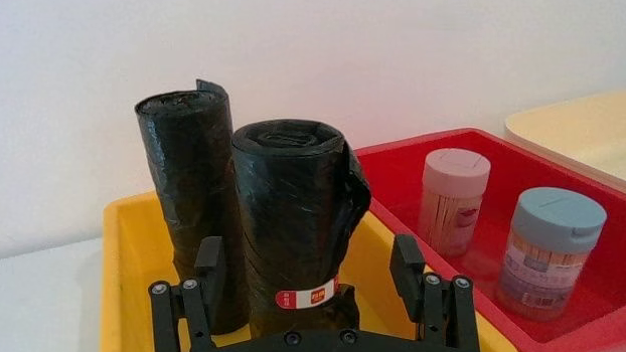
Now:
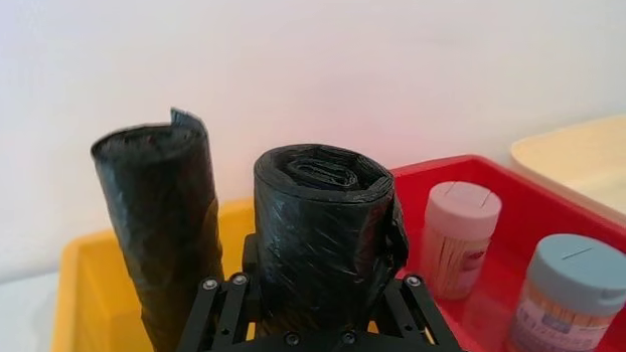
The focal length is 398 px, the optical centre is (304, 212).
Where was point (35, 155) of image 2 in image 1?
[78, 134]
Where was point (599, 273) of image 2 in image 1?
[570, 215]
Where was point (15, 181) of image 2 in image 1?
[61, 158]
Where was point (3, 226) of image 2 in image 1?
[51, 199]
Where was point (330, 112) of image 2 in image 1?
[335, 91]
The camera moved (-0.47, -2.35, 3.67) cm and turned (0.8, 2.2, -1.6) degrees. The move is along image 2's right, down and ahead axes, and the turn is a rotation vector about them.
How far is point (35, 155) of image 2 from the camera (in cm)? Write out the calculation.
Same point in image 1: (78, 134)
Lens distortion: small
Without the rotation = (78, 134) rotated by (-0.8, -2.2, 1.6) degrees = (60, 131)
Disparity in x = 60 - 35 = 25 px
Pixels from centre = 60 - 304 = -244 px
Depth = (focal length · move right - pixels from centre · move ahead) / disparity = (398 · (-0.47) - (-244) · 3.67) / 25 = (-187.06 - (-895.48)) / 25 = 708.42 / 25 = 28.3 cm
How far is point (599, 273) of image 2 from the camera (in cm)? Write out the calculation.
Same point in image 1: (570, 215)
Lens distortion: small
Without the rotation = (570, 215) rotated by (-0.8, -2.2, 1.6) degrees = (548, 227)
Disparity in x = 548 - 599 = -51 px
Pixels from centre = 548 - 304 = 244 px
Depth = (focal length · move right - pixels from centre · move ahead) / disparity = (398 · (-0.47) - 244 · 3.67) / (-51) = (-187.06 - 895.48) / (-51) = -1082.54 / (-51) = 21.2 cm
